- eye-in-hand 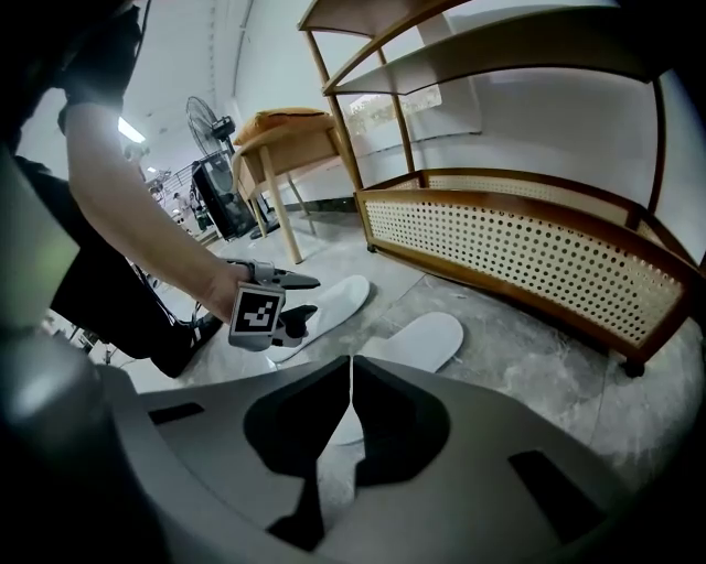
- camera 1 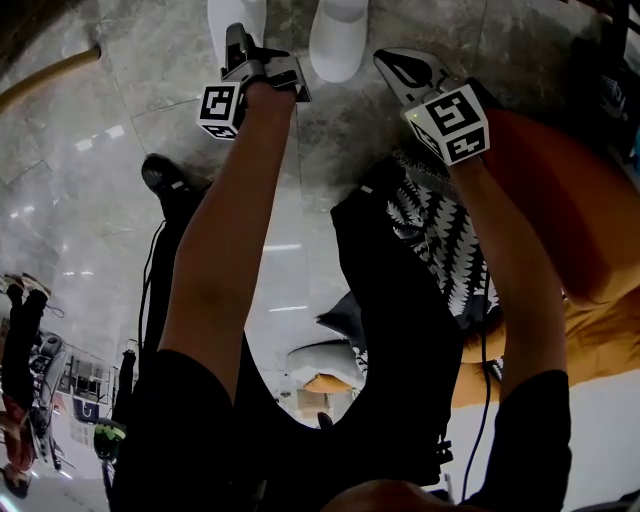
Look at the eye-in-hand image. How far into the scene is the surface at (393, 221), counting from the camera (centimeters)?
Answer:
35.1 centimetres.
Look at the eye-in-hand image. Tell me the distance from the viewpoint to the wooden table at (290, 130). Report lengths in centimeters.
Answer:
41.0 centimetres.
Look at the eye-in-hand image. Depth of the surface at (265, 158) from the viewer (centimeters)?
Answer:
45.5 centimetres.
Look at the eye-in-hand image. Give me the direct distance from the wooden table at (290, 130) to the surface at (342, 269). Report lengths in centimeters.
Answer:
48.7 centimetres.
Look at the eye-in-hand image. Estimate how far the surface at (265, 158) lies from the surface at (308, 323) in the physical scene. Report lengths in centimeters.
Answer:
55.9 centimetres.
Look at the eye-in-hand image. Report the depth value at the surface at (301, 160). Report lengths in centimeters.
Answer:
53.4 centimetres.
